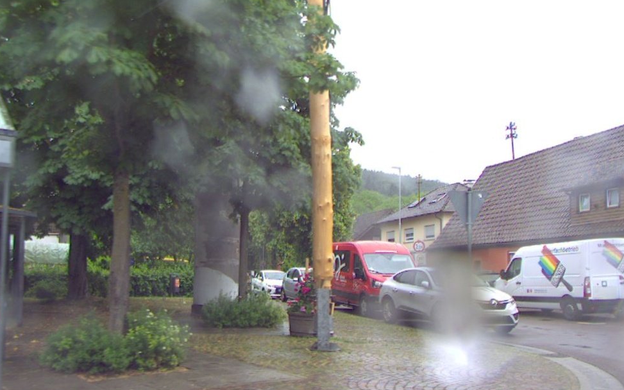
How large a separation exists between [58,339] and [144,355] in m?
1.15

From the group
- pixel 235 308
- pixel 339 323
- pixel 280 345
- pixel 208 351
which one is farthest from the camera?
pixel 339 323

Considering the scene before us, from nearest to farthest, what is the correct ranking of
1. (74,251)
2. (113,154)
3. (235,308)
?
1. (113,154)
2. (235,308)
3. (74,251)

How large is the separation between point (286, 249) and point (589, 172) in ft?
130

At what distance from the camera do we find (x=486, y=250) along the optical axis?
111 feet

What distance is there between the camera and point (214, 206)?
683 inches

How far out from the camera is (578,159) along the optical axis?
32.3 m

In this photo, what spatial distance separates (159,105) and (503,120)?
3628 centimetres

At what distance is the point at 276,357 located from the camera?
906cm

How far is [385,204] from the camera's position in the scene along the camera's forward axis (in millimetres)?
74688

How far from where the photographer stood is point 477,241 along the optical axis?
1369 inches

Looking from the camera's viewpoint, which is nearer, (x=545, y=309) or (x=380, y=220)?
(x=545, y=309)

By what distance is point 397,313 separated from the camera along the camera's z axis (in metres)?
19.0

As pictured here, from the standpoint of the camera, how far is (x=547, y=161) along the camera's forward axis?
3468 cm

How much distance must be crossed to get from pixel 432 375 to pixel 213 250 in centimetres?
970

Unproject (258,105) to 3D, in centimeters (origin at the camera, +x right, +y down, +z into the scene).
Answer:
(-73, -113, 848)

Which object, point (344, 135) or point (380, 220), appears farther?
point (380, 220)

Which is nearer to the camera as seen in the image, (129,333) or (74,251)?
(129,333)

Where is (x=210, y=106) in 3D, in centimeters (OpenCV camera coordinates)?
(-155, -127, 953)

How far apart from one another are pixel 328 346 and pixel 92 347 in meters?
4.29

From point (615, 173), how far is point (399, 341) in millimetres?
18525

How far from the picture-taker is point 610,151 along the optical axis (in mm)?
30411

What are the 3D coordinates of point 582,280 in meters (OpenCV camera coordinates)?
(8.22, 2.62, 21.18)
